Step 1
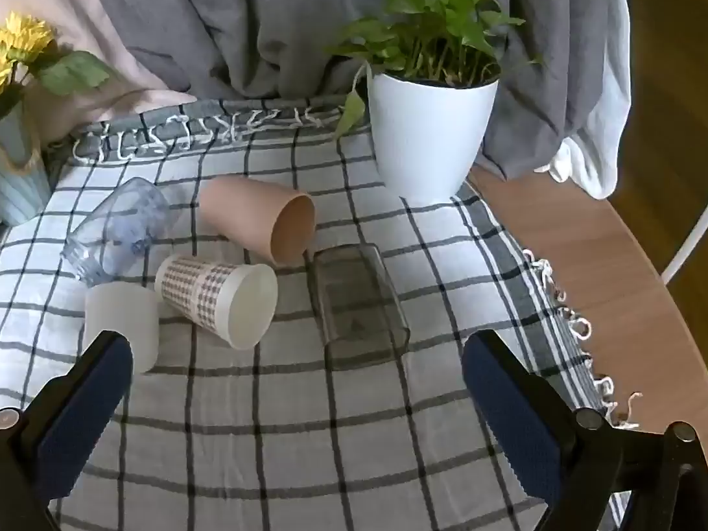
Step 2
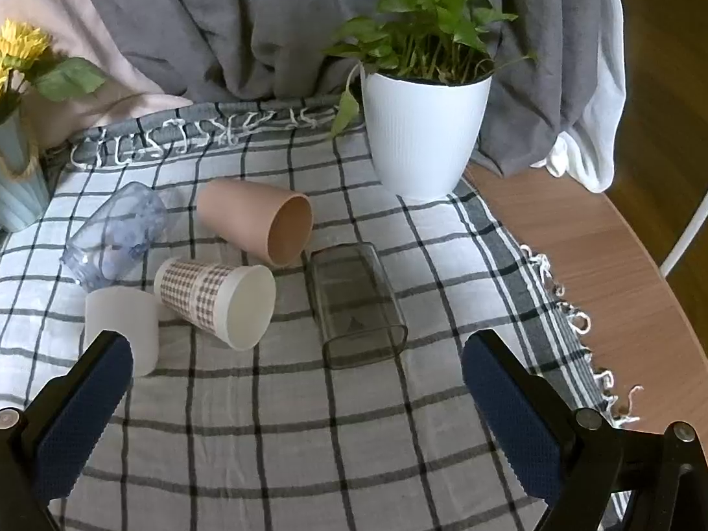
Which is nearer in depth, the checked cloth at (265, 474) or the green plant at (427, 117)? the checked cloth
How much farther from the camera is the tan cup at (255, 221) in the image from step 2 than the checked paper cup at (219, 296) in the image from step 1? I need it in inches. 2.4 inches
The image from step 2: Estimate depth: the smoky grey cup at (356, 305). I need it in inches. approx. 13.8 inches
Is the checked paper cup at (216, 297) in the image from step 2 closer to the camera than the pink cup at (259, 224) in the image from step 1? yep
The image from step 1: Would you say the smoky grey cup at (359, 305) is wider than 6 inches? nope
